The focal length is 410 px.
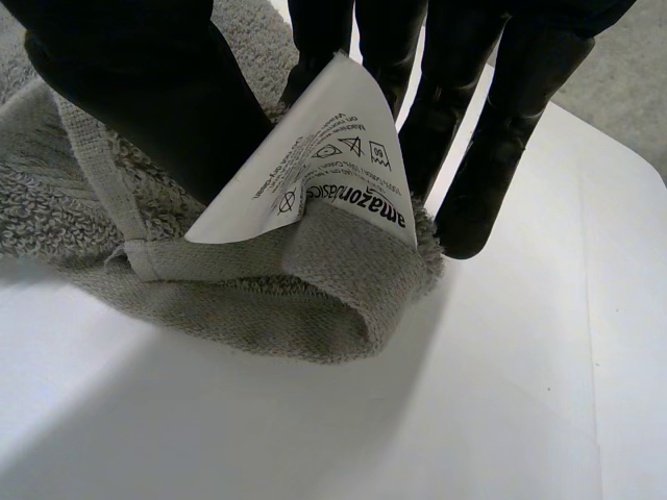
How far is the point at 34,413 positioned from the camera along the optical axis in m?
0.095

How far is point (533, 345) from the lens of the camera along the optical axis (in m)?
0.185

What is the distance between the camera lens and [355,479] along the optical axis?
11.2 cm

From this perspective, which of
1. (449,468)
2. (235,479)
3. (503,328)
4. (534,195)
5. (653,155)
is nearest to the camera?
(235,479)

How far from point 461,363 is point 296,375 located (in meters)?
0.069

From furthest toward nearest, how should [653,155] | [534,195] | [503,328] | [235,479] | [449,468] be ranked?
[653,155] → [534,195] → [503,328] → [449,468] → [235,479]

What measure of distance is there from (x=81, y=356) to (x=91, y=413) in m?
0.015

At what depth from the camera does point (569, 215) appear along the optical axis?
299 millimetres

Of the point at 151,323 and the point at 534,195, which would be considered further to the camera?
the point at 534,195

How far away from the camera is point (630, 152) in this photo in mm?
543

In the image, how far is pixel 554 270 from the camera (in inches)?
9.31

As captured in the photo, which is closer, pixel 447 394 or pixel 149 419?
pixel 149 419

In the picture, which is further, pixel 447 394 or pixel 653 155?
pixel 653 155

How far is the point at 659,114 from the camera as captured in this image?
532 mm

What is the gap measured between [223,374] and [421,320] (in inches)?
3.24

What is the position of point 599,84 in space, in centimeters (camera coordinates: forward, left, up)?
(54.3, -36.1, 21.6)

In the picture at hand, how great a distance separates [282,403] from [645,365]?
0.677 ft

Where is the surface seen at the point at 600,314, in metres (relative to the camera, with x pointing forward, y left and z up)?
(0.228, -0.152, -0.038)

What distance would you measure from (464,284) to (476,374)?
4.6 centimetres

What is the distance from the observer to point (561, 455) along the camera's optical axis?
5.91 inches

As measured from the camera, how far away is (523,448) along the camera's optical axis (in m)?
0.145

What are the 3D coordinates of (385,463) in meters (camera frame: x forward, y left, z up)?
(0.119, -0.016, -0.063)

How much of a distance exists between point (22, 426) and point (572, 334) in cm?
22.1
